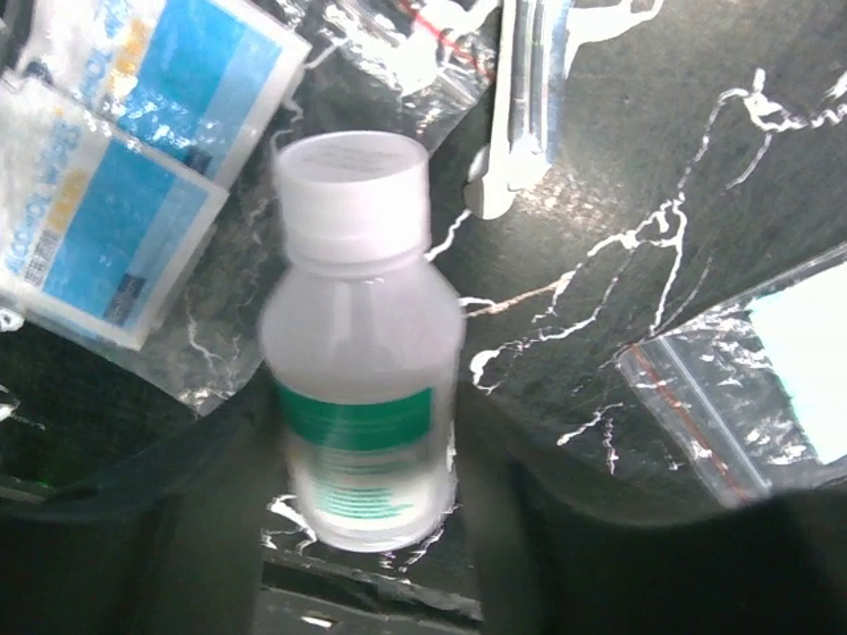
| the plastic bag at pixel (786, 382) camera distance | 16.4 centimetres |
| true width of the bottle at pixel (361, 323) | 4.4 centimetres |
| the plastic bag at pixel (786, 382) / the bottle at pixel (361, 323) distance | 13.4 centimetres |
